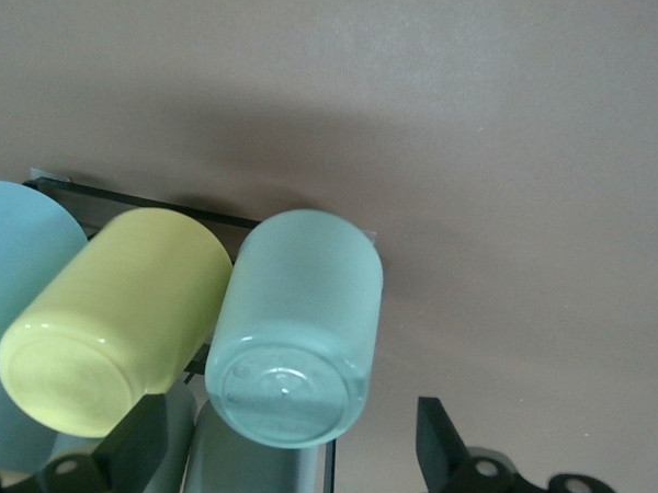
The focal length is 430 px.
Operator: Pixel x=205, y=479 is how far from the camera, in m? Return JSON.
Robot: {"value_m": 0.201}
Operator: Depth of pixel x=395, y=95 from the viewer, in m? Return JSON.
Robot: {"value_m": 0.260}
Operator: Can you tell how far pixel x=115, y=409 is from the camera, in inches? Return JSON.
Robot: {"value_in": 5.8}
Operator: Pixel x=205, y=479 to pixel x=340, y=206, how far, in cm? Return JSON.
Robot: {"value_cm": 17.7}
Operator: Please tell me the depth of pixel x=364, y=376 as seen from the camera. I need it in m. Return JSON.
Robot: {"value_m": 0.148}
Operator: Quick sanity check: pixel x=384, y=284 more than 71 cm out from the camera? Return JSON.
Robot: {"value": false}
